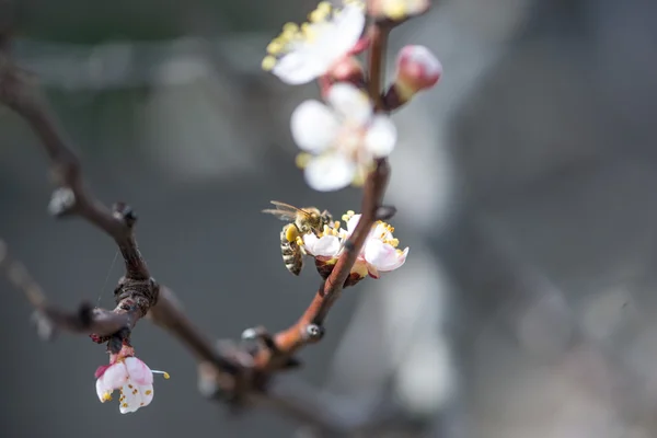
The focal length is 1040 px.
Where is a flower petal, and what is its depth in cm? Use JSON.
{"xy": [299, 67], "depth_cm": 20.2}
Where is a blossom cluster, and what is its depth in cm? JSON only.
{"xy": [368, 255], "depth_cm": 22.1}
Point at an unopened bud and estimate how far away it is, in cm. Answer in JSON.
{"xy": [413, 75], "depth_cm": 19.2}
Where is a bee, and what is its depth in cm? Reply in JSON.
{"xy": [297, 230], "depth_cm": 24.1}
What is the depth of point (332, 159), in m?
0.192
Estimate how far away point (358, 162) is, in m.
0.188
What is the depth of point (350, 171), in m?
0.188
